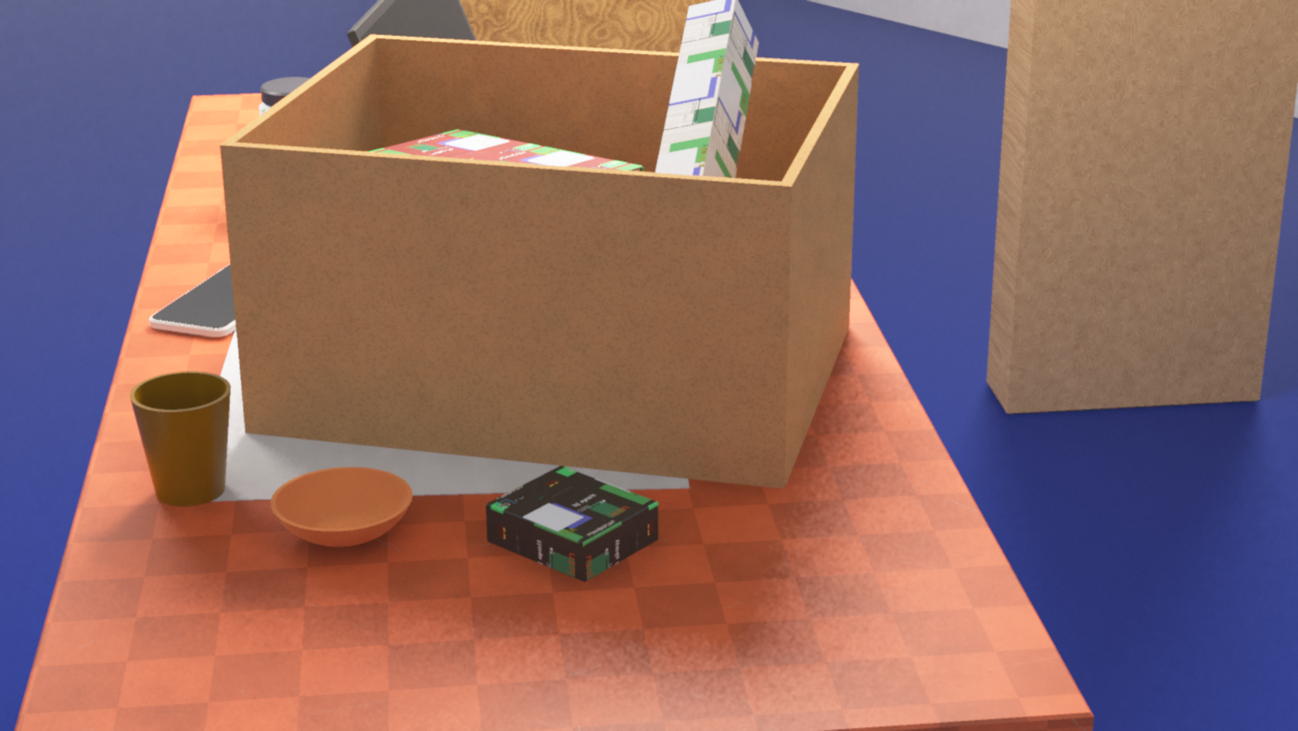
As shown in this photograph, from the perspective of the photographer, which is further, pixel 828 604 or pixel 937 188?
pixel 937 188

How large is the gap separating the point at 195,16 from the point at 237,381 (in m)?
4.230

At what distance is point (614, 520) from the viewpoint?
54.51 inches

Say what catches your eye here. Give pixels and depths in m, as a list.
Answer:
- cup (184, 434): 1.438 m

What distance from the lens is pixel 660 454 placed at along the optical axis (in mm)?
1500

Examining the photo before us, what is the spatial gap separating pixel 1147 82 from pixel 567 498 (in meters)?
2.003

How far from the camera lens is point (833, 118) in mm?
1561

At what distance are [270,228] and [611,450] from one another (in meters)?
0.284

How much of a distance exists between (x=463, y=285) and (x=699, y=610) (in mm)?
301

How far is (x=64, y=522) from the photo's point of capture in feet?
10.043

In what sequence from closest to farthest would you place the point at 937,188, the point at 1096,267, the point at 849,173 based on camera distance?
the point at 849,173, the point at 1096,267, the point at 937,188

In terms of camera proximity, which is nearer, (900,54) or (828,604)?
(828,604)

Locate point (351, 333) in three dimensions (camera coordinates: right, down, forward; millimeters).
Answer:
(-210, -23, 1520)

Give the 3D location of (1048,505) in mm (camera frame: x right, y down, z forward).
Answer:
(575, 201, 3098)

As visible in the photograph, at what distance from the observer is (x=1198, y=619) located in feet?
9.190

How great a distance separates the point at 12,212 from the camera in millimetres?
4270

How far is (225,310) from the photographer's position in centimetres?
177.0

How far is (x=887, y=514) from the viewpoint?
4.769ft
